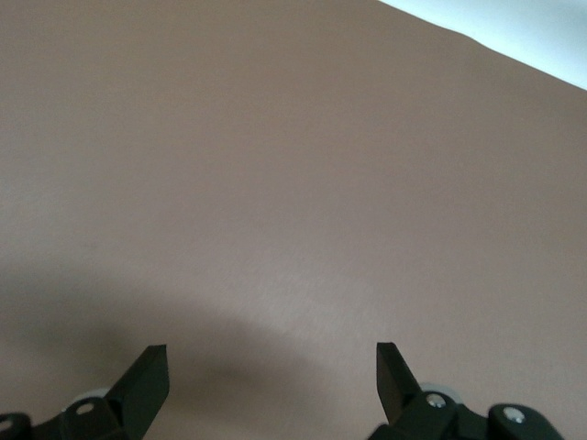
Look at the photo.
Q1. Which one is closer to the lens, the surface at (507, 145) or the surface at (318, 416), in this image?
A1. The surface at (318, 416) is closest.

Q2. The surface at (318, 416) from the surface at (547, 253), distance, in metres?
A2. Approximately 0.229 meters.

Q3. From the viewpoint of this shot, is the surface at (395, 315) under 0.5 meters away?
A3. Yes

